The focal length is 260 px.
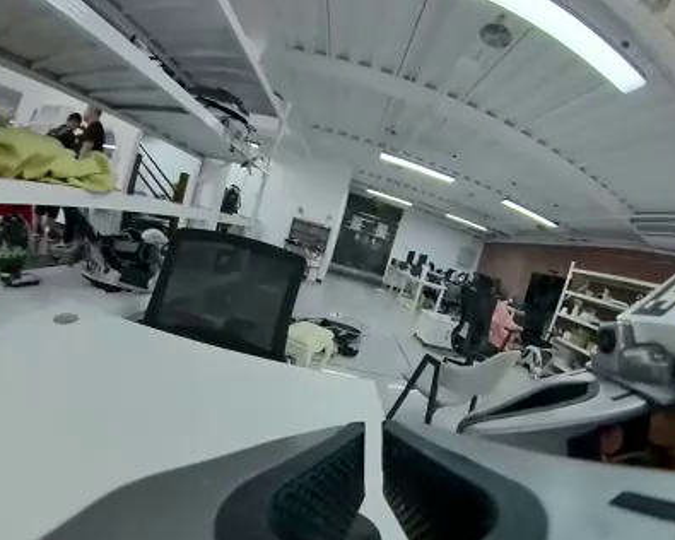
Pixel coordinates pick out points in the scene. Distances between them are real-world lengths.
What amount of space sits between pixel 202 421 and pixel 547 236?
5.878m

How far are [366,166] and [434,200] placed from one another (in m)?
1.415

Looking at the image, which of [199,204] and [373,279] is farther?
[373,279]

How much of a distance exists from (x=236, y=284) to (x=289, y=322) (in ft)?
0.715

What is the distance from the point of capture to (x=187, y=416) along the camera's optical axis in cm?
32.4

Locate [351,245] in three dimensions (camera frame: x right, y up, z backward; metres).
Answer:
(0.251, 0.468, -4.844)

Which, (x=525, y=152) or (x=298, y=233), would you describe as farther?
(x=298, y=233)

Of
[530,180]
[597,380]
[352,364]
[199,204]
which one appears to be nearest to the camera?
[597,380]

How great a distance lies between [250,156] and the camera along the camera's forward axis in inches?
55.82

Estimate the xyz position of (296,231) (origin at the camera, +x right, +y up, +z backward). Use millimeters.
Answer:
(-742, 698, -4692)

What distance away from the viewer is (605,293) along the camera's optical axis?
105.01 inches

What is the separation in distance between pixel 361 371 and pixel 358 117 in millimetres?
3275

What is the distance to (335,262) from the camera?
193.76 inches

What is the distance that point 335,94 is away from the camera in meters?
2.966

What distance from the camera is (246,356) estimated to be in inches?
21.22

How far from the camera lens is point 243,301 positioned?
0.829m

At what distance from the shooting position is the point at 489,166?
3335 millimetres

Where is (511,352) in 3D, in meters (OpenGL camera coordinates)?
(0.820, -0.385, -1.016)

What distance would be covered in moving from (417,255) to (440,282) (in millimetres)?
676

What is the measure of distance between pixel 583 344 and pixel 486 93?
375.0 centimetres

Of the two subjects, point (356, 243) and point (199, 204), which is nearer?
point (199, 204)

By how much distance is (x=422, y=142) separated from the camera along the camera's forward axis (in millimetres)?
3472

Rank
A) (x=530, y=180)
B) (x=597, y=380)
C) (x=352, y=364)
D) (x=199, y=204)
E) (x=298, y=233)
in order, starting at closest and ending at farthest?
(x=597, y=380)
(x=199, y=204)
(x=352, y=364)
(x=530, y=180)
(x=298, y=233)
